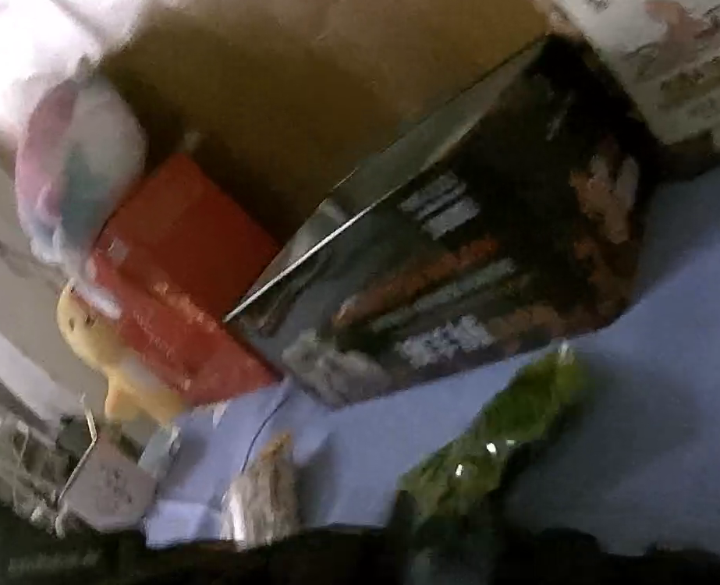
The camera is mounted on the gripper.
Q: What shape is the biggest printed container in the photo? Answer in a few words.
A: A rectangular box
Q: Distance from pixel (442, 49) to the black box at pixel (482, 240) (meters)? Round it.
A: 0.21 metres
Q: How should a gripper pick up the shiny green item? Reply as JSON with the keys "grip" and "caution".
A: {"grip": "close gently across its narrow width near the middle", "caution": "it looks like a soft wrapper, so avoid squeezing hard"}
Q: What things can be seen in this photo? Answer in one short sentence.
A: There is a dark printed box, a red box, a shiny green packet, a yellow toy, a pink, white and blue soft-looking item, and a small silvery item on a bluish surface.
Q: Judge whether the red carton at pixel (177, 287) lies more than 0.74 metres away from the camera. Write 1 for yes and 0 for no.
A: 0
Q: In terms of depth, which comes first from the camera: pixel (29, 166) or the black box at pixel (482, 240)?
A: the black box at pixel (482, 240)
